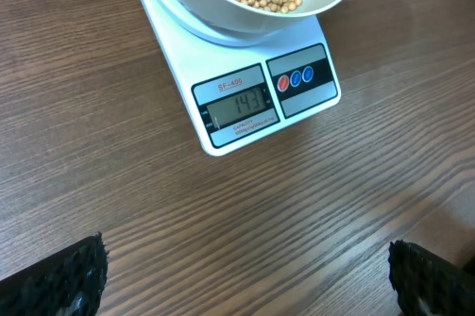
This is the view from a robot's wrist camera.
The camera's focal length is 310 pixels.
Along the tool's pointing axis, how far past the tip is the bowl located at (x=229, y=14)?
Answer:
The forward distance from the fingertips along the gripper's axis to the bowl located at (x=229, y=14) is 14.0 centimetres.
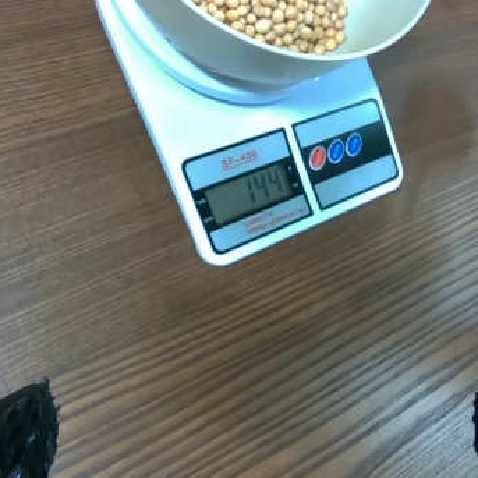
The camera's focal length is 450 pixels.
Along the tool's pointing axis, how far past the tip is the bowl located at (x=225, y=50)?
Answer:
The forward distance from the fingertips along the gripper's axis to the bowl located at (x=225, y=50) is 13.8 centimetres.
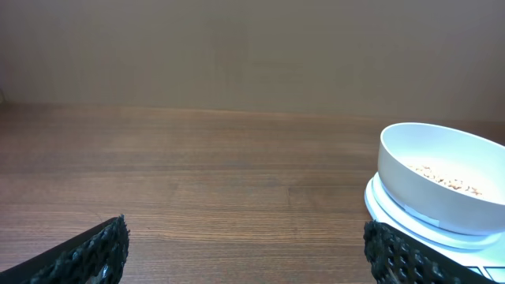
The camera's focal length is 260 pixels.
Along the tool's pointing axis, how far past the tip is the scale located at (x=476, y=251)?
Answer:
The forward distance from the fingertips along the gripper's axis to the scale located at (x=476, y=251) is 12.4 centimetres.
